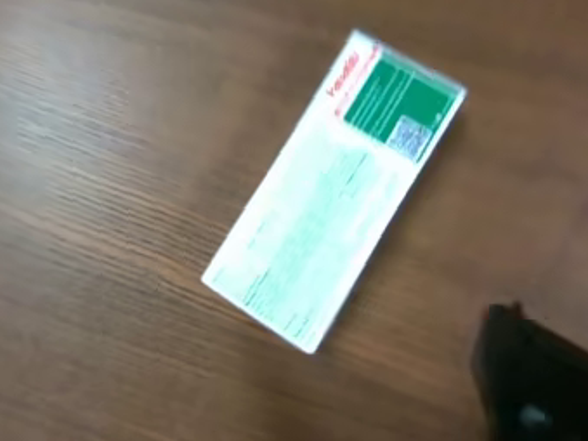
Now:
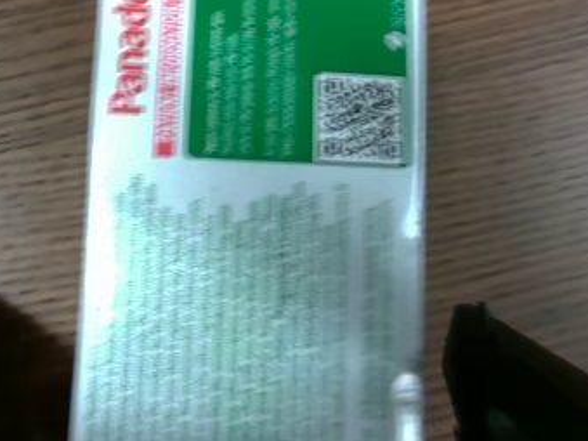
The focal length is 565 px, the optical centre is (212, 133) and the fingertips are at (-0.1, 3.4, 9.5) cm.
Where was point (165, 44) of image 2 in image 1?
[354, 79]
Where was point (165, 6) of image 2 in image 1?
[361, 67]
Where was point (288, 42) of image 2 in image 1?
[398, 99]
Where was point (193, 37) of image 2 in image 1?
[365, 82]
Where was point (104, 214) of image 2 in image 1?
[306, 124]
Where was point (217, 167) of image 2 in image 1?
[351, 127]
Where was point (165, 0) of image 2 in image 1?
[362, 65]
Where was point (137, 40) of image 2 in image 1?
[346, 73]
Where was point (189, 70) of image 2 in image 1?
[358, 92]
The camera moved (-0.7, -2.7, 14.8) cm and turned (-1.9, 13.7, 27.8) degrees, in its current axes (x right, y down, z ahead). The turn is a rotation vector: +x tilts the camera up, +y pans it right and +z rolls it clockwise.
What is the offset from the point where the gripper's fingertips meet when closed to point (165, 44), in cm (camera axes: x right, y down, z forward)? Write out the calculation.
Match in image 1: (354, 79)
Lens distortion: small, but there's too little parallax to triangulate reliably
Depth by eye ≈ 8.6 cm
Right of the camera = (x − centre x) × depth ÷ focal length = (165 − 212) × 8.6 ÷ 565 = -0.7 cm
Down from the camera = (y − centre y) × depth ÷ focal length = (44 − 133) × 8.6 ÷ 565 = -1.4 cm
From the fingertips = (right, down, depth) − fingertips = (-0.7, -1.4, 8.6) − (-0.1, 3.4, 9.5) = (-0.6, -4.8, -0.9) cm
Between the fingers? no
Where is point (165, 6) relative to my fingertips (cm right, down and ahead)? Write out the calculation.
Match in image 1: (361, 67)
Lens distortion: small, but there's too little parallax to triangulate reliably
Depth by eye ≈ 8.7 cm
Right of the camera = (x − centre x) × depth ÷ focal length = (165 − 212) × 8.7 ÷ 565 = -0.7 cm
Down from the camera = (y − centre y) × depth ÷ focal length = (6 − 133) × 8.7 ÷ 565 = -2.0 cm
From the fingertips = (right, down, depth) − fingertips = (-0.7, -2.0, 8.7) − (-0.1, 3.4, 9.5) = (-0.6, -5.4, -0.8) cm
Between the fingers? no
